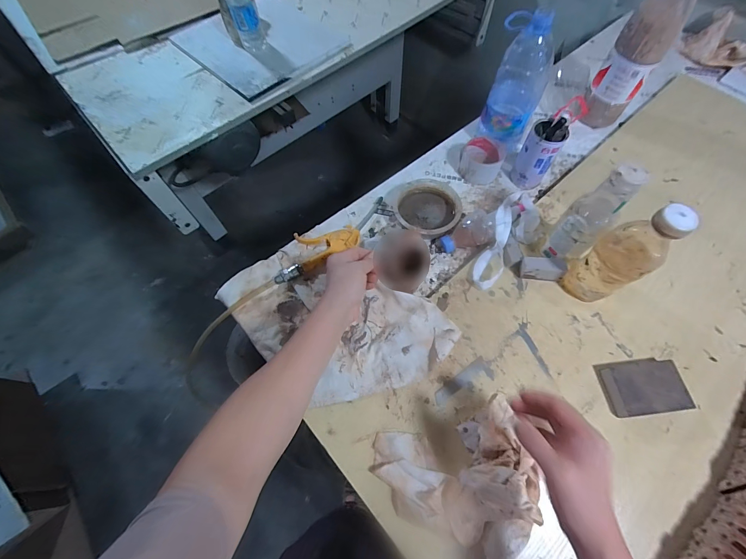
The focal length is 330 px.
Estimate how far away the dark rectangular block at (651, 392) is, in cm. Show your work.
Endpoints: (593, 366), (696, 407)
Real size: about 16.0 cm
Size in the image = sqrt((696 - 593)^2 + (407 - 366)^2) = 111 px
Depth = focal length * real size / size in the image = 330 * 16.0 / 111 = 47.6 cm
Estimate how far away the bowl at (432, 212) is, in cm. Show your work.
Endpoints: (393, 210), (462, 209)
Real size: about 13.3 cm
Size in the image = sqrt((462 - 393)^2 + (210 - 209)^2) = 69 px
Depth = focal length * real size / size in the image = 330 * 13.3 / 69 = 63.6 cm
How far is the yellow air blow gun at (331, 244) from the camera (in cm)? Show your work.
Endpoints: (274, 282), (383, 197)
Real size: about 26.2 cm
Size in the image = sqrt((383 - 274)^2 + (282 - 197)^2) = 138 px
Depth = focal length * real size / size in the image = 330 * 26.2 / 138 = 62.7 cm
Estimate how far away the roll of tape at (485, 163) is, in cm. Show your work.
Endpoints: (489, 138), (471, 184)
Real size: about 10.4 cm
Size in the image = sqrt((489 - 471)^2 + (184 - 138)^2) = 49 px
Depth = focal length * real size / size in the image = 330 * 10.4 / 49 = 70.0 cm
